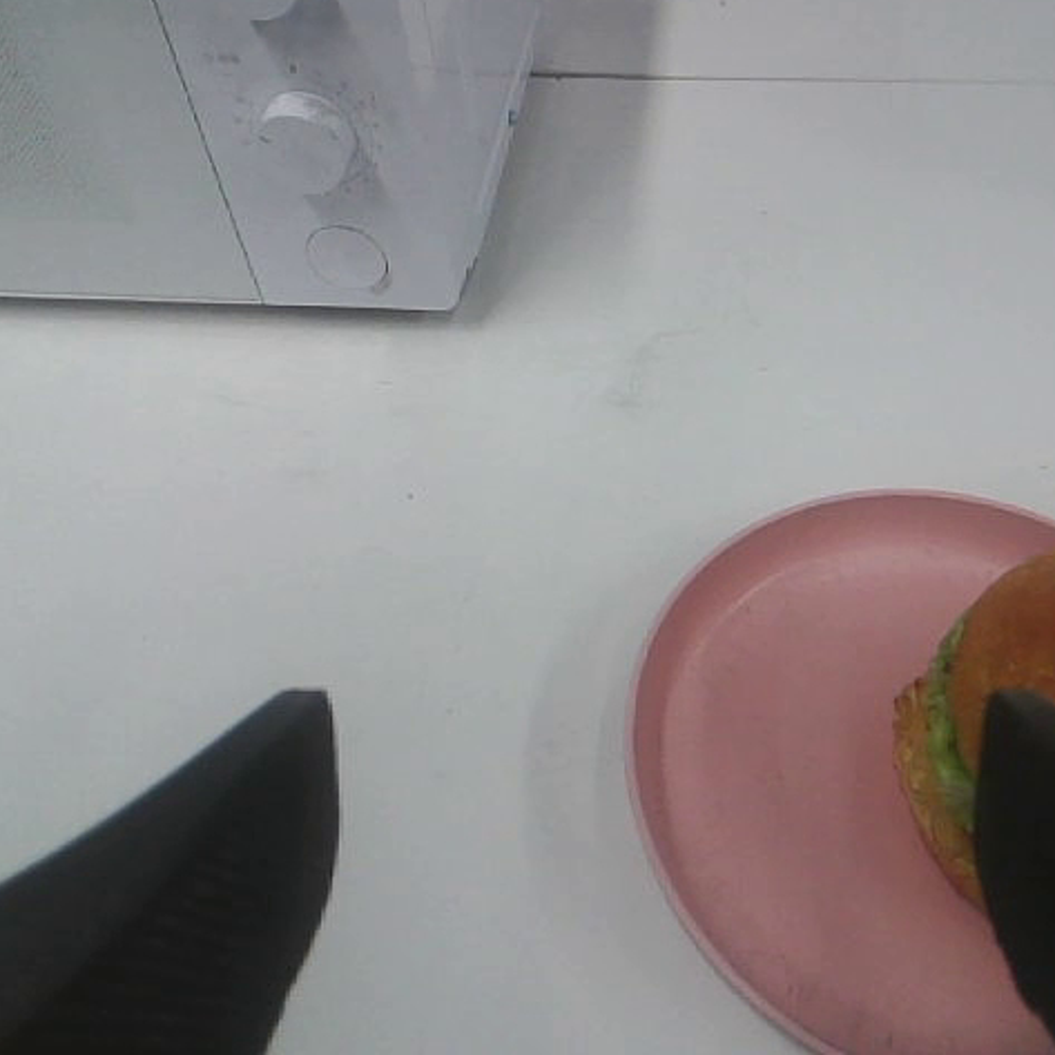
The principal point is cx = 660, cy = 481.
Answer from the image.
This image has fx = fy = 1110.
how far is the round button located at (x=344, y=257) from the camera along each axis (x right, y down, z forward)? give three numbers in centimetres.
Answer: (-14.3, -9.9, 50.4)
